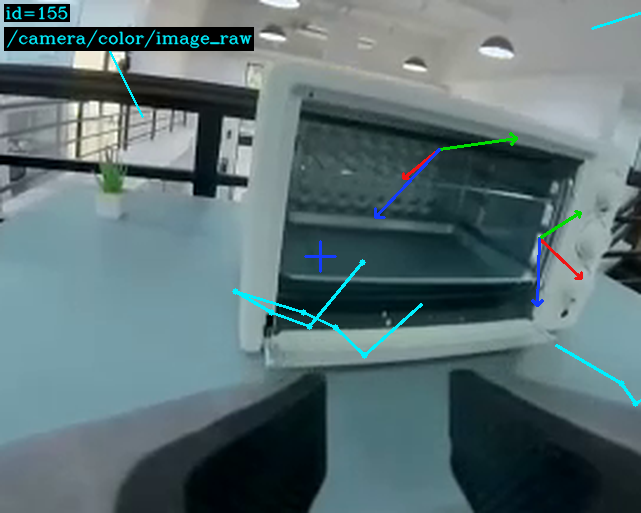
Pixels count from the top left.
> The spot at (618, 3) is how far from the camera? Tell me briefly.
Roughly 2921 millimeters from the viewpoint.
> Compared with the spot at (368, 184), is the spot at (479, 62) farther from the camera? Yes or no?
Yes.
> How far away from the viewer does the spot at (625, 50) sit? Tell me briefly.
Roughly 3051 millimeters.
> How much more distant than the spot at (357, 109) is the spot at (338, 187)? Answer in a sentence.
The gap is 270 millimeters.
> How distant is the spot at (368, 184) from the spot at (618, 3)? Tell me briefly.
Around 5510 millimeters.
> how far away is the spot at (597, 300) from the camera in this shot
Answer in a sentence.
That's 541 millimeters.
